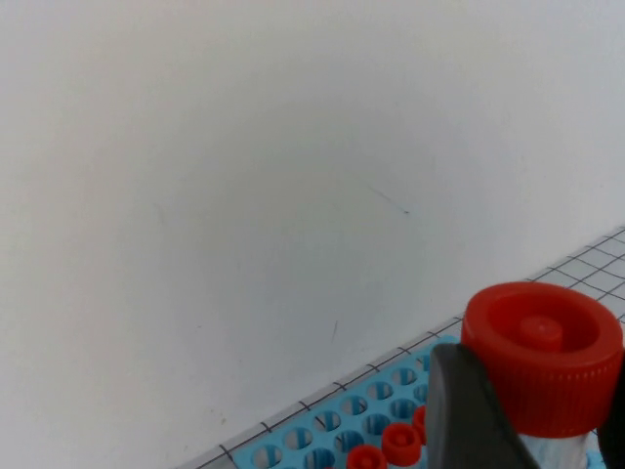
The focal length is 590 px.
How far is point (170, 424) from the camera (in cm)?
54.3
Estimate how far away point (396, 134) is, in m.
0.570
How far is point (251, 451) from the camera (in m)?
0.551
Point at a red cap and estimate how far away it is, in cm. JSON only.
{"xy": [400, 439], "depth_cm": 52.4}
